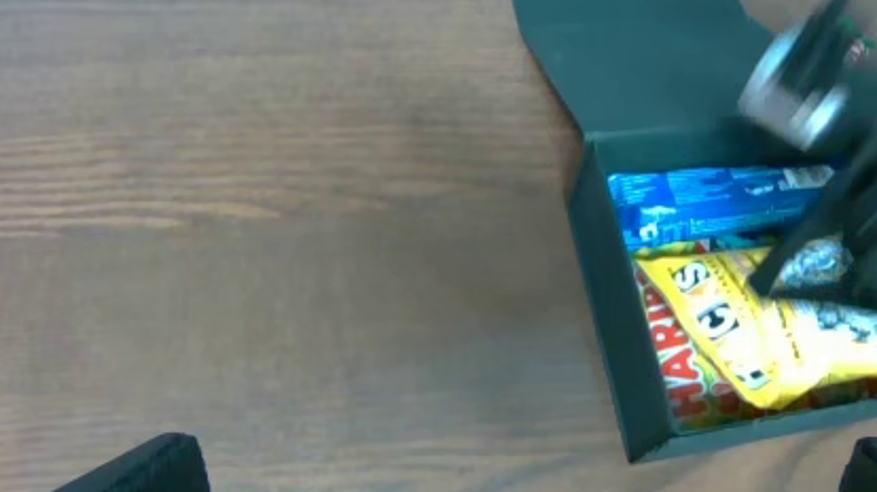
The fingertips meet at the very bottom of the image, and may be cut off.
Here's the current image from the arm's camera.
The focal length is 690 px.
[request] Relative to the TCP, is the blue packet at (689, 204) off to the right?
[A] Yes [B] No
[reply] [A]
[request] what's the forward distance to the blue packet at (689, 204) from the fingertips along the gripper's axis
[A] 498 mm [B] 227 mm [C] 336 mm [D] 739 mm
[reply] [C]
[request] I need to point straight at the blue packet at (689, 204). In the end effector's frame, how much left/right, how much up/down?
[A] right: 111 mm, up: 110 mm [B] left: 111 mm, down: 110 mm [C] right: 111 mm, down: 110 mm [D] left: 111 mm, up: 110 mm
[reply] [C]
